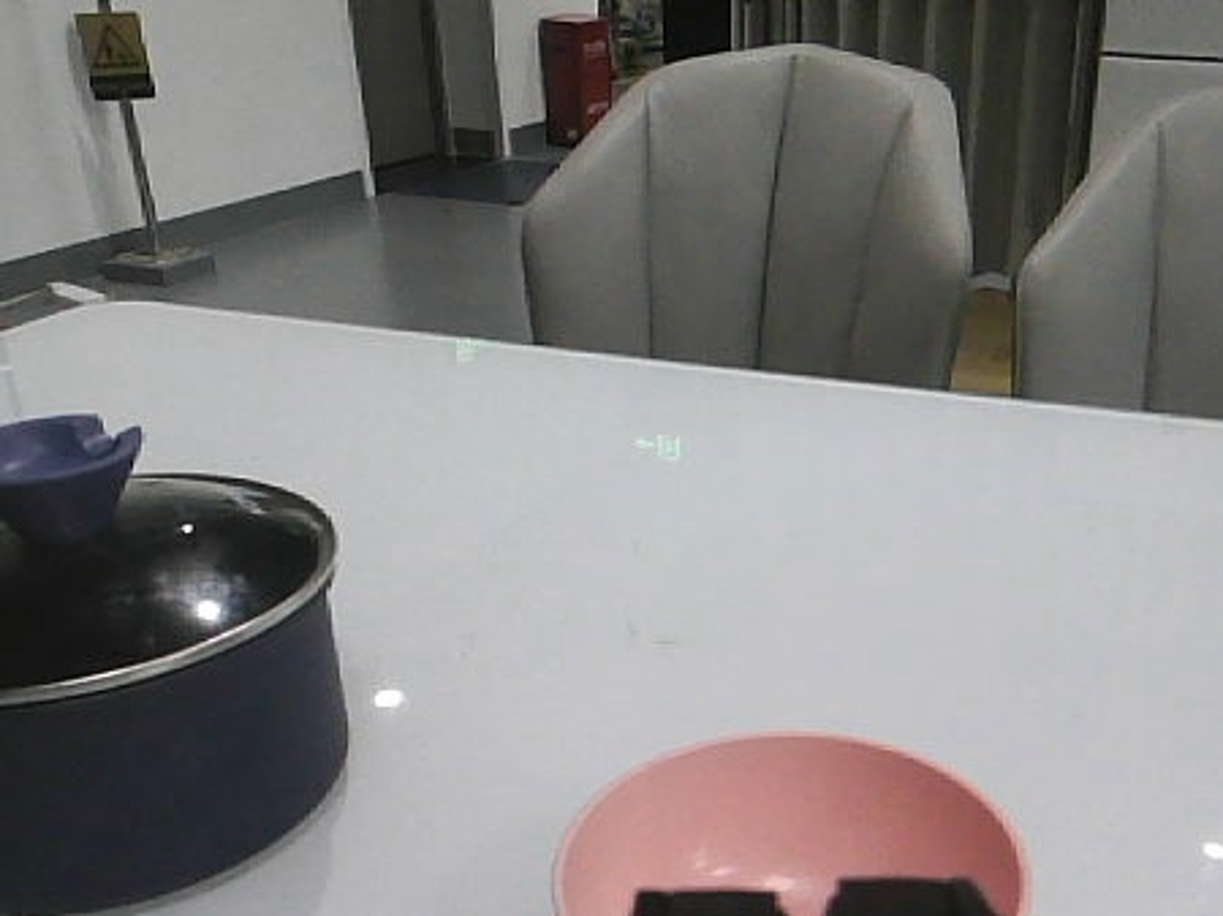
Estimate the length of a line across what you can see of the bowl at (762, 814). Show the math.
Physical span ≈ 13.4 cm
Edge pixels: (557, 857), (1019, 851)
Span in pixels = sqrt((1019 - 557)^2 + (857 - 851)^2) = 462 px
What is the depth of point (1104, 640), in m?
0.618
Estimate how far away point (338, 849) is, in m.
0.479
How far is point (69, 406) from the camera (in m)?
0.892
